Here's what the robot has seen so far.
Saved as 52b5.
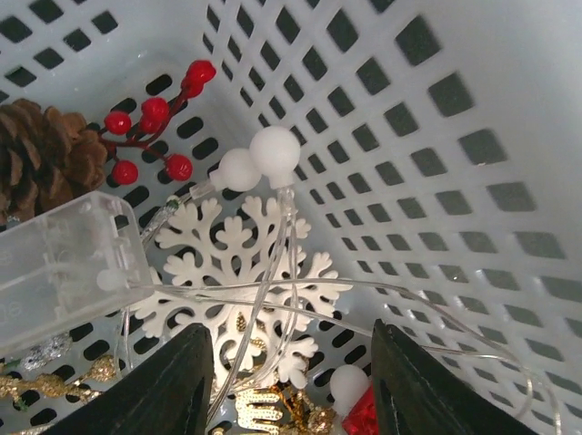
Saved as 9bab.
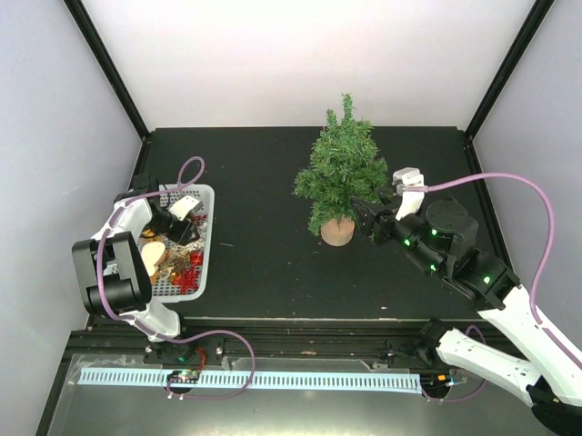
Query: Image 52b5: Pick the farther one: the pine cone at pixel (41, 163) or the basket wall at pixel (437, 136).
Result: the pine cone
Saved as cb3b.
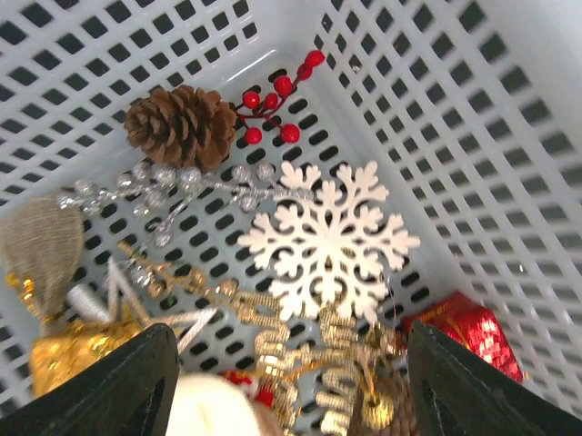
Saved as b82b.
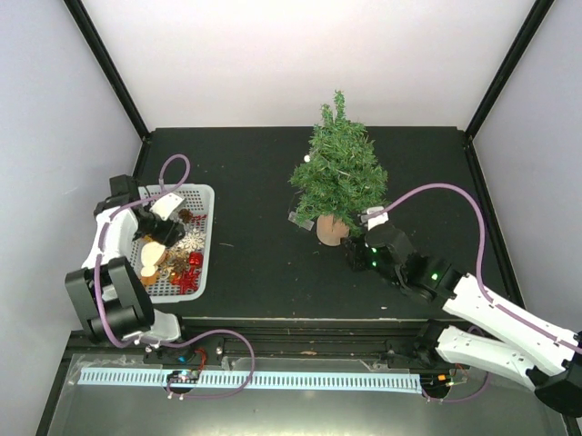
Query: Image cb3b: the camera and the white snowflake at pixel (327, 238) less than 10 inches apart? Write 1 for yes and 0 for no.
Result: 1
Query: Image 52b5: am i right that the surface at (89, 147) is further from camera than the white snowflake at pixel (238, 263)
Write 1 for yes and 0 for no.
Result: 0
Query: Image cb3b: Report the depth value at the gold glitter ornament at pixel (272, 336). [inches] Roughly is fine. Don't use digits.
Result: seven inches
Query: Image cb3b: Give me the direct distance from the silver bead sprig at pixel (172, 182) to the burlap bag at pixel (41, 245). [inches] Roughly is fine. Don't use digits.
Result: three inches
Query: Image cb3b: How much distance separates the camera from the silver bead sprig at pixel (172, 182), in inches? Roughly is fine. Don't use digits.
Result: six inches
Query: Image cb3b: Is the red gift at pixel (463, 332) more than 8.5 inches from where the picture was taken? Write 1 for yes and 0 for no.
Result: 0
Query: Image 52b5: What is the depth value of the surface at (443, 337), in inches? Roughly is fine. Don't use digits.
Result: five inches
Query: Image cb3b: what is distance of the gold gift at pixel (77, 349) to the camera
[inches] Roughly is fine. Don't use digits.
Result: five inches
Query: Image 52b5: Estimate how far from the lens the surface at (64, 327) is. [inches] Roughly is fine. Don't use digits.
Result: four inches
